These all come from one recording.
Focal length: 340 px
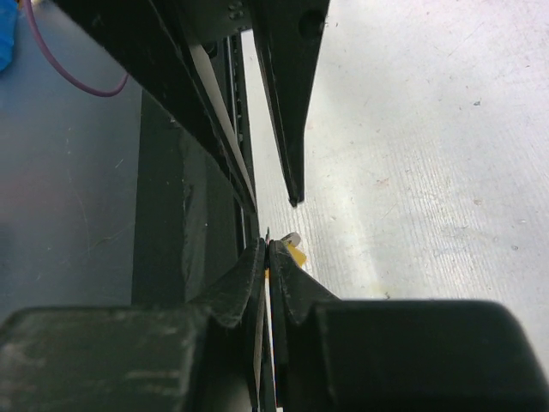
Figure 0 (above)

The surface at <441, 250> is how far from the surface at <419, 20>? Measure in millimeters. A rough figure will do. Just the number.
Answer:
245
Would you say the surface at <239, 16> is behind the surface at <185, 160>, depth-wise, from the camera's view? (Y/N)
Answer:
N.
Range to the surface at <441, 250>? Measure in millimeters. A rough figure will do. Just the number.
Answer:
270
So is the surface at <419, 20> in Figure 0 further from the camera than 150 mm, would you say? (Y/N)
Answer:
Y.
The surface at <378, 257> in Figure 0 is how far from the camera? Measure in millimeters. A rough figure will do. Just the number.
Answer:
287
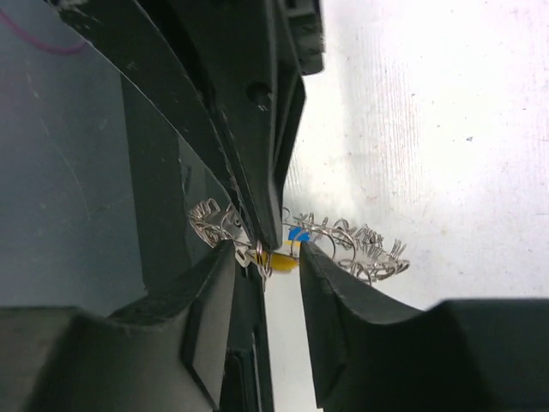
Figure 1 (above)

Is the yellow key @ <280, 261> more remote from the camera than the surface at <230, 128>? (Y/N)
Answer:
Y.
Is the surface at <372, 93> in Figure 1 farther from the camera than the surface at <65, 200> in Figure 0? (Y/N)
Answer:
N.
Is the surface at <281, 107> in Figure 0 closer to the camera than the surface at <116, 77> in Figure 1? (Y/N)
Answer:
Y.
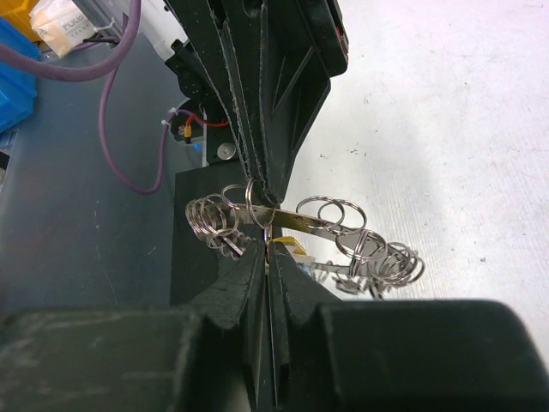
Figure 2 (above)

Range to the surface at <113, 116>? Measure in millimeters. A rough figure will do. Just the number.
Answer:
612
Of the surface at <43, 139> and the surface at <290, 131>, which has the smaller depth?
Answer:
surface at <290, 131>
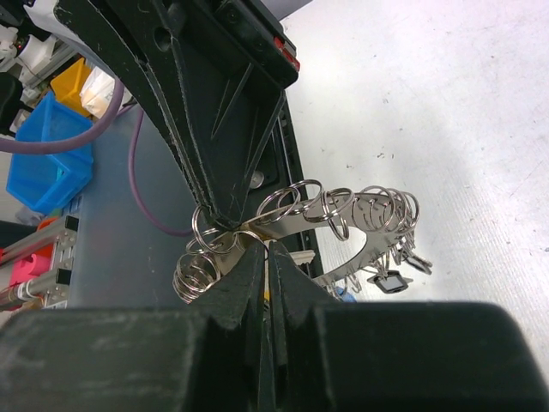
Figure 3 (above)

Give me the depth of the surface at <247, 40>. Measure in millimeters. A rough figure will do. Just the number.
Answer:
161
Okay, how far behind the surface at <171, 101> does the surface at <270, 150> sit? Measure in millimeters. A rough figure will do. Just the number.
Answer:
377
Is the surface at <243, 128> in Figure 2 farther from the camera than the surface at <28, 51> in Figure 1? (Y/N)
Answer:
N.
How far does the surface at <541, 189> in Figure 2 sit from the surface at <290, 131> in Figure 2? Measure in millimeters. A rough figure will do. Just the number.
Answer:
359
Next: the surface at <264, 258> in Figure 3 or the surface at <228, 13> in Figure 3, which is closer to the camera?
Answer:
surface at <264, 258> in Figure 3
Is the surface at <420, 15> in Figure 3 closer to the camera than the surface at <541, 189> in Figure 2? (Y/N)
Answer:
N.
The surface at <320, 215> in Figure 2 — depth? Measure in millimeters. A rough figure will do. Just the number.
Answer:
431
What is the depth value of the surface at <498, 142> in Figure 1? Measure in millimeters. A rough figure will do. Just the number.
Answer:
318
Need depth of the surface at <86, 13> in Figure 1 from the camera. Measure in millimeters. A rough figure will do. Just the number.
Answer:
79
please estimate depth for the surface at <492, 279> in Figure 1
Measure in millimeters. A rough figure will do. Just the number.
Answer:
327
